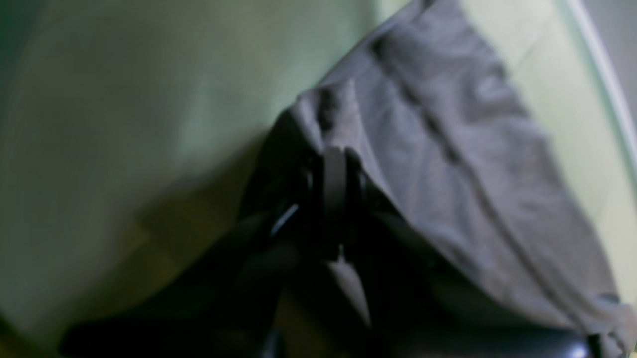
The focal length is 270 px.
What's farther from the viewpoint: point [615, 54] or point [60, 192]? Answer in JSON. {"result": "point [615, 54]"}
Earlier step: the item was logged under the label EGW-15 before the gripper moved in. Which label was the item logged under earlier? EGW-15
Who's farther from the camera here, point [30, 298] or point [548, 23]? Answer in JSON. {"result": "point [548, 23]"}
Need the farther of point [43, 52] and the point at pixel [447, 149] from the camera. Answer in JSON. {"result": "point at pixel [447, 149]"}
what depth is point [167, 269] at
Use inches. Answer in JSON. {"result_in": 5.6}
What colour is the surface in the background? Pale greyish green
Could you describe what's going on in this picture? A dark gripper, blurry and close to the camera, reaches down over a piece of crumpled, folded fabric. The fabric lies on a pale greenish surface, and the whole view is soft and out of focus.
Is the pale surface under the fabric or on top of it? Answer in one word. Under
